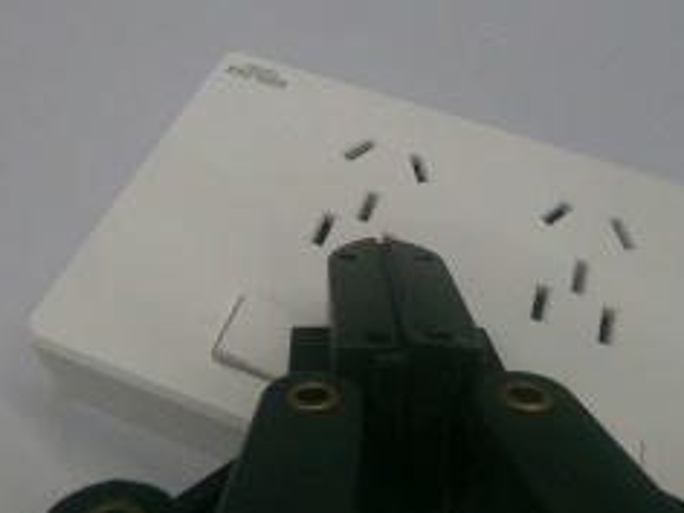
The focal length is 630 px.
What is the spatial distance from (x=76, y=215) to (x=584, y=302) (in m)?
0.118

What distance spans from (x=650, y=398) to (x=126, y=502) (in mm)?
93

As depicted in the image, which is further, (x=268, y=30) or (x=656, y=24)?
(x=656, y=24)

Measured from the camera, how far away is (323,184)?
13.5 cm

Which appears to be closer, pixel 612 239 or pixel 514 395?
pixel 514 395

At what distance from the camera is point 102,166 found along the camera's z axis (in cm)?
16.3

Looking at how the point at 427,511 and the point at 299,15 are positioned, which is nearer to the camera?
the point at 427,511

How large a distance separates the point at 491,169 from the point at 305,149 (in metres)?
0.041

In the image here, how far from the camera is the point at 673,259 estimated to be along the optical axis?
132 millimetres

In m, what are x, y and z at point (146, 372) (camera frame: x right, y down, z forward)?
(-0.034, 0.020, 0.107)

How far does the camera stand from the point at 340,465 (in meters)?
0.062

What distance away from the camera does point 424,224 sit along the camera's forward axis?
131mm

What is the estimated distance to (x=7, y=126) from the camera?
0.548 feet

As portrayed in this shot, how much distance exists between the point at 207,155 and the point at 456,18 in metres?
0.119

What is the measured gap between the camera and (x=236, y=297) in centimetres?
11.7

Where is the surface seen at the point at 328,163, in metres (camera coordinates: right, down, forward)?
(-0.003, -0.020, 0.139)

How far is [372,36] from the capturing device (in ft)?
0.674

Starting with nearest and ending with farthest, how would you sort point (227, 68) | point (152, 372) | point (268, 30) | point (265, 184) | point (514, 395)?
point (514, 395), point (152, 372), point (265, 184), point (227, 68), point (268, 30)

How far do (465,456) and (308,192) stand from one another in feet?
0.235

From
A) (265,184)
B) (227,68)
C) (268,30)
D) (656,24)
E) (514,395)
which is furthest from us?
(656,24)

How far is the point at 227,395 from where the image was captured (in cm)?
10.6

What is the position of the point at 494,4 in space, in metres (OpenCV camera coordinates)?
(0.053, -0.088, 0.222)

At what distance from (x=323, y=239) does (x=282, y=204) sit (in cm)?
1.1
